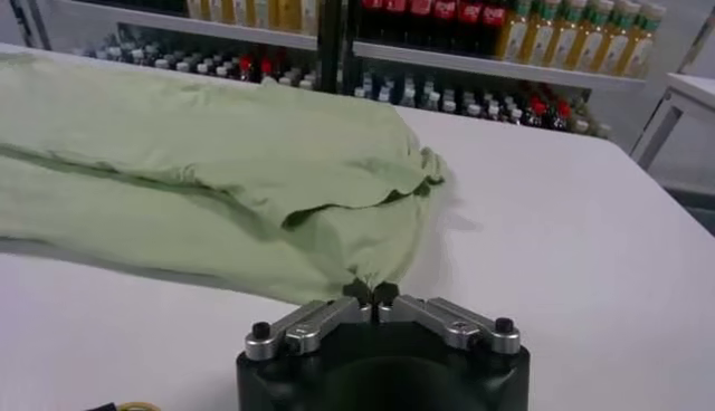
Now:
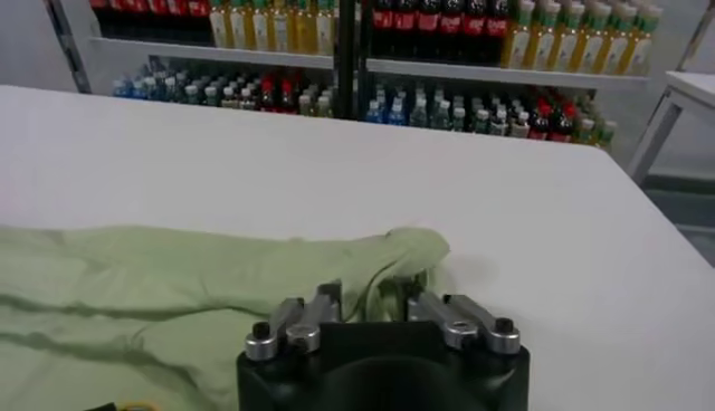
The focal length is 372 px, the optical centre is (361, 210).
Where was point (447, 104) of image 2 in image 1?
[437, 96]
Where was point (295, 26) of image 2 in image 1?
[277, 1]
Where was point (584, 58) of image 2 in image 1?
[583, 55]
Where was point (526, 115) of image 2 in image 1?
[519, 113]
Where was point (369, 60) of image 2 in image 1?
[356, 44]
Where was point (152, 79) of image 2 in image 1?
[118, 50]
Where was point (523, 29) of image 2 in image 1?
[521, 20]
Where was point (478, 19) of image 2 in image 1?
[474, 6]
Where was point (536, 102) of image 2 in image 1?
[530, 100]
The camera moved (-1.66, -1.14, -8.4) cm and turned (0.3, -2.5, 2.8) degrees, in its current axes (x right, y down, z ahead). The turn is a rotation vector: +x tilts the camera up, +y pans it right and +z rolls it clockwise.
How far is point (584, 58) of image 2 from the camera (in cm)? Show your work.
In image 1: (583, 55)
Lens distortion: small
Corrected for the turn = (583, 55) rotated by (-0.3, 2.5, -2.8) degrees = (597, 42)
Parallax in y = 42 - 58 = -16 px
Pixels from centre = 42 - 210 = -168 px
Depth = (focal length * move down - pixels from centre * move ahead) / parallax = (372 * (-1.14) - (-168) * (-8.4)) / (-16) = (-424.08 - 1411.2) / (-16) = -1835.28 / (-16) = 114.7 cm
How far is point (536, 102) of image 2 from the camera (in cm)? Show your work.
In image 1: (530, 100)
Lens distortion: small
Corrected for the turn = (530, 100) rotated by (-0.3, 2.5, -2.8) degrees = (544, 91)
Parallax in y = 91 - 102 = -11 px
Pixels from centre = 91 - 210 = -119 px
Depth = (focal length * move down - pixels from centre * move ahead) / parallax = (372 * (-1.14) - (-119) * (-8.4)) / (-11) = (-424.08 - 999.6) / (-11) = -1423.68 / (-11) = 129.4 cm
